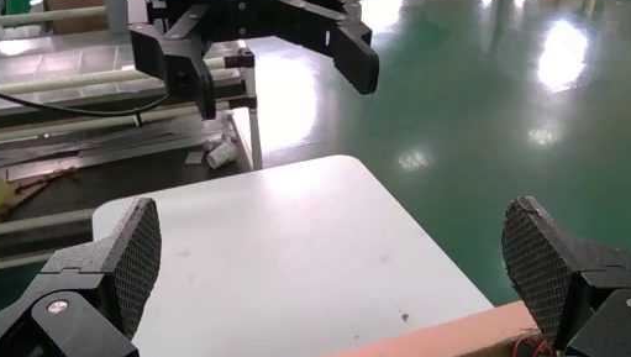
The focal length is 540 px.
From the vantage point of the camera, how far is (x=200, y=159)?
1.608m

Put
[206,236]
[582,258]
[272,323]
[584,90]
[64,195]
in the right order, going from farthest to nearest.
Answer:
[584,90], [64,195], [206,236], [272,323], [582,258]

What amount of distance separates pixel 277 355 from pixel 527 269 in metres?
0.637

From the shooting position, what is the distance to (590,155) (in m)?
2.426

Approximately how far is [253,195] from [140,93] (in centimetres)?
47.4

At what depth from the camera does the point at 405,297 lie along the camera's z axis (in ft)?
2.662

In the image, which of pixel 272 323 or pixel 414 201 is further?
pixel 414 201

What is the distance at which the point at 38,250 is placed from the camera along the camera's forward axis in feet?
4.693

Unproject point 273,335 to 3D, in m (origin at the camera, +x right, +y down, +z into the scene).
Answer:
(-0.059, 0.220, 0.749)

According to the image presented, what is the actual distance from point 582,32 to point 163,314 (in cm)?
371.4

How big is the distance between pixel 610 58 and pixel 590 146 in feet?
3.784

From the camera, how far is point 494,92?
2978 millimetres

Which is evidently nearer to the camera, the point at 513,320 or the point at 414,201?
the point at 513,320

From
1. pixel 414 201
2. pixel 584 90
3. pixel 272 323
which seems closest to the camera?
pixel 272 323

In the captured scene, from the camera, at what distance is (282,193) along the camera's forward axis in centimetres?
104.0

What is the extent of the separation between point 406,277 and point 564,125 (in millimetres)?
2137

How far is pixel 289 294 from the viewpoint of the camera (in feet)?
2.680

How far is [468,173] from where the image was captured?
91.64 inches

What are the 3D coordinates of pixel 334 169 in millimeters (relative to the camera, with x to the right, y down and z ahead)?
(36, -17, 1106)

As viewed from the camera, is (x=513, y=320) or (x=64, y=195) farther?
(x=64, y=195)

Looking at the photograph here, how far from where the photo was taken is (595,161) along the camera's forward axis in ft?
7.832

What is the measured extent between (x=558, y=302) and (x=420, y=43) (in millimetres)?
3646

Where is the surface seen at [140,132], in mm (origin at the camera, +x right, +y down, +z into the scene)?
(-581, -151, 1760)
